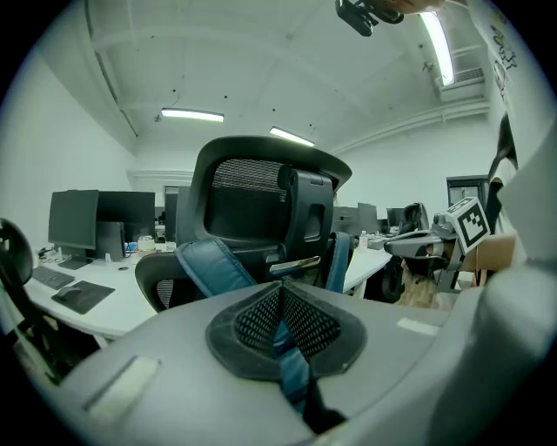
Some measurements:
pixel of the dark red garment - Not in frame.
front-most of the point at x=373, y=148, the blue strip at x=212, y=266 - The blue strip at x=212, y=266.
